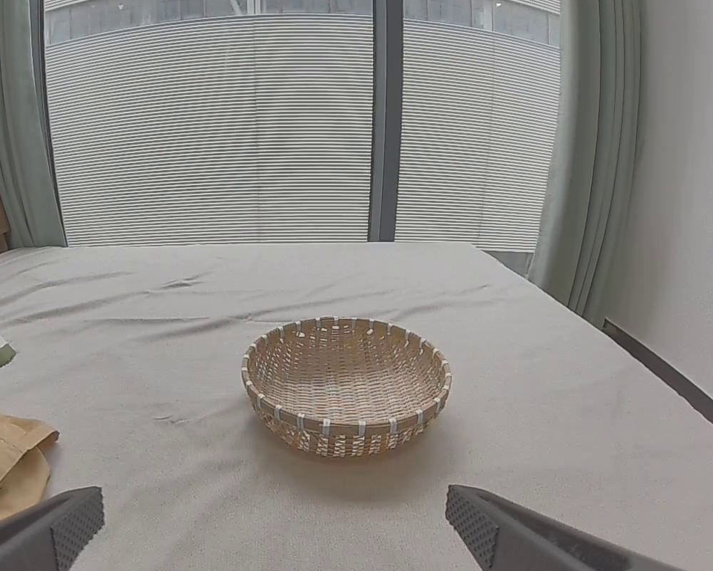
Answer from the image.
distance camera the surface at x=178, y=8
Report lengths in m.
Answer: 1.135 m.
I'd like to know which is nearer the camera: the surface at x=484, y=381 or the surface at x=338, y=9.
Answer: The surface at x=484, y=381.
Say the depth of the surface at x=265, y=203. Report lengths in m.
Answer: 1.461 m.
